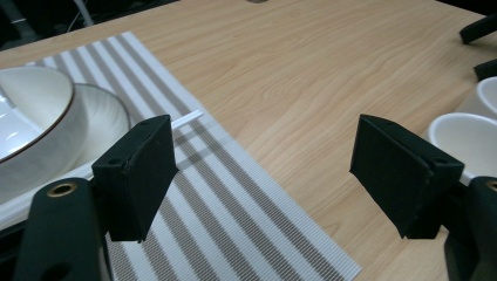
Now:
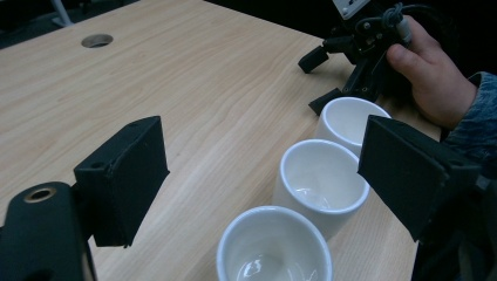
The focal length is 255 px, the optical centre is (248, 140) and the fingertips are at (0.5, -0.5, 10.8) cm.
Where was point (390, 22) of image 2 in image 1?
out of view
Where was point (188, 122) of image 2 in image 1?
[345, 67]
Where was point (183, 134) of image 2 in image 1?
[342, 75]
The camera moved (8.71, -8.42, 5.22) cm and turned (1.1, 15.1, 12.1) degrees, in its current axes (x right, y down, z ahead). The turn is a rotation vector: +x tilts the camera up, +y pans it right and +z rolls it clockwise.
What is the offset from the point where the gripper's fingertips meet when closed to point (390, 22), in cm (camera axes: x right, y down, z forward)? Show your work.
Match in image 1: out of view, so can't triangulate
Depth by eye ≈ 25.8 cm
Right of the camera ≈ 14.5 cm
Down from the camera ≈ -12.1 cm
Offset = (right, down, depth) - fingertips = (14.5, -12.1, 25.8) - (0.5, -0.5, 10.8) = (14.0, -11.6, 15.0) cm
If I closed now, would that point be between the fingertips? no
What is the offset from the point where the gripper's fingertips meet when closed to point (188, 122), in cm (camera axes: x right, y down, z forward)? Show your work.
Match in image 1: (345, 67)
Lens distortion: small
Corrected for the turn = (345, 67) rotated by (-1.1, -15.1, -12.1) degrees = (258, 65)
Disparity in x = 258 - 188 = 70 px
Pixels from centre = 258 - 248 = 10 px
Depth = (focal length * move right - pixels from centre * move ahead) / disparity = (255 * 8.71 - 10 * 5.22) / 70 = (2221.05 - 52.2) / 70 = 2168.85 / 70 = 31.0 cm
Right of the camera = (x - centre x) * depth / focal length = (188 - 248) * 31.0 / 255 = -7.3 cm
Down from the camera = (y - centre y) * depth / focal length = (122 - 140) * 31.0 / 255 = -2.2 cm
Offset = (right, down, depth) - fingertips = (-7.3, -2.2, 31.0) - (0.5, -0.5, 10.8) = (-7.8, -1.7, 20.2) cm
If I closed now, would that point be between the fingertips? no
